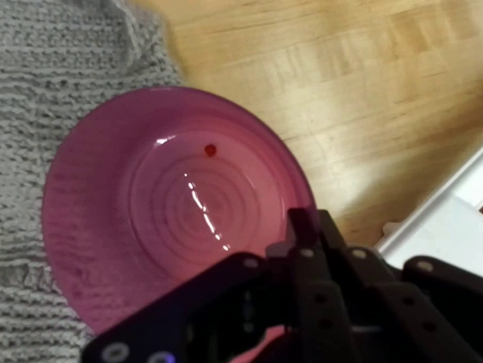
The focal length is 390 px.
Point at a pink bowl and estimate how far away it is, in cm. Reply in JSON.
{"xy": [176, 182], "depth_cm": 19.0}
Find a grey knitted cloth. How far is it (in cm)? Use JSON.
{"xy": [27, 60], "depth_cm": 20.8}
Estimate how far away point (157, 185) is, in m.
0.189
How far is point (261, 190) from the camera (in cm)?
19.1
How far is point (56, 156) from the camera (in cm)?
17.9
